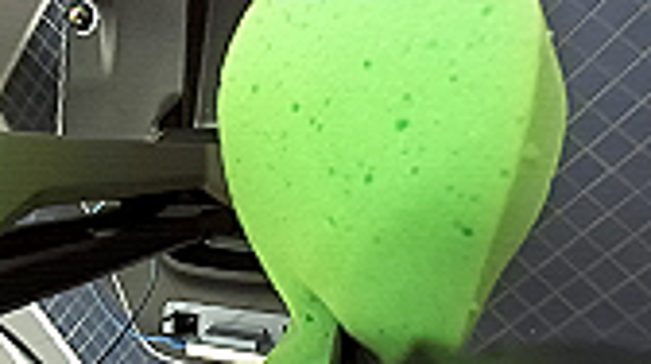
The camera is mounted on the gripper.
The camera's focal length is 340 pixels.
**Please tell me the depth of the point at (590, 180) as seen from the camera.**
approx. 21.7in

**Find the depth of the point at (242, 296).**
approx. 16.5in

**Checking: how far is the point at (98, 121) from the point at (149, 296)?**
approx. 10.5in

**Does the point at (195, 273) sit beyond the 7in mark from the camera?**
yes

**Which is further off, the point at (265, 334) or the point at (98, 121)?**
the point at (98, 121)

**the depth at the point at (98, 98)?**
approx. 19.7in

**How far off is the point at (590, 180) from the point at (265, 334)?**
approx. 22.2in

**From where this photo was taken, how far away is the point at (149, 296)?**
approx. 17.9in

